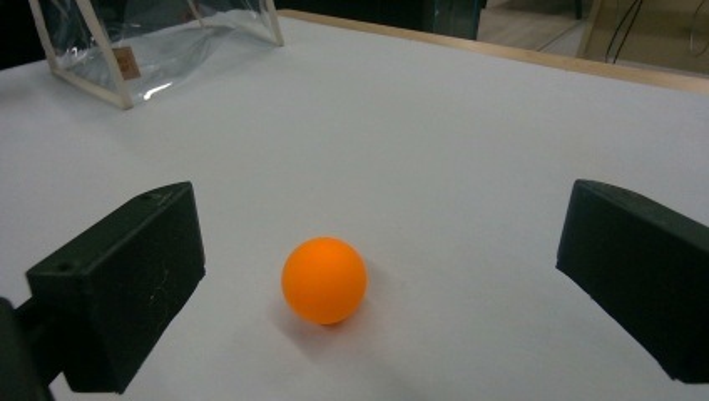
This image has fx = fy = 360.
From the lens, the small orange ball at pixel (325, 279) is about 15.9 centimeters away.
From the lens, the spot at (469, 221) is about 22.3 centimeters away.
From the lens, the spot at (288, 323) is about 17.8 centimeters away.
